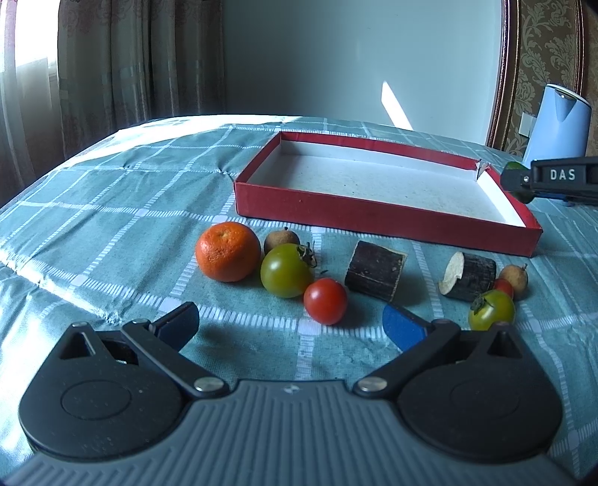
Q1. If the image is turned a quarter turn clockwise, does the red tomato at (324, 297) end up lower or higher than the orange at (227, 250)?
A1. lower

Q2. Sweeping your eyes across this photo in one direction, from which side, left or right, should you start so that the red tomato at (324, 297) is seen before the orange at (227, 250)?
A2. right

